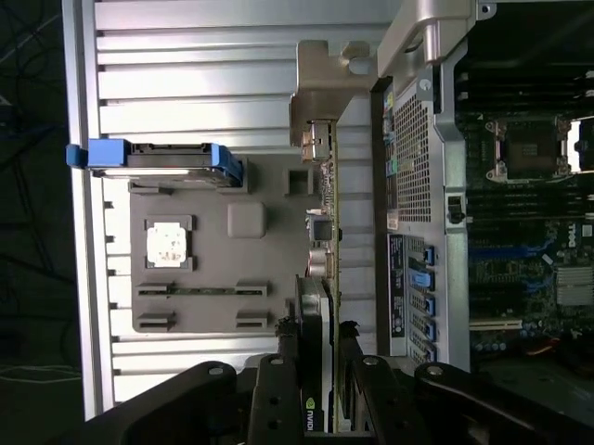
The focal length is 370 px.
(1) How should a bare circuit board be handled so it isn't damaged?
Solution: Hold it by its edges or bracket and avoid touching the exposed components and contacts.
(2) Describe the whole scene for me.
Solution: A black gripper is holding a card with a metal bracket above a ribbed metallic surface. A grey fixture with slots sits on that surface, holding a part with blue ends and a small square chip-like piece. On the right is an open computer chassis with a dark green board inside.
(3) What distance separates the surface at (500,104) from the camera (cm)? Format: JSON
Solution: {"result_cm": 41.0}
(4) Let me know the depth of the gpu at (320,279). Answer in cm. Format: JSON
Solution: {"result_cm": 15.1}
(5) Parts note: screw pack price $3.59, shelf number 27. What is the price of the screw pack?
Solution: The screw pack costs $3.59.
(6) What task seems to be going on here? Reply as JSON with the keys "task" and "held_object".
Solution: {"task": "moving a computer part during assembly or disassembly", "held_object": "expansion card with a metal bracket"}
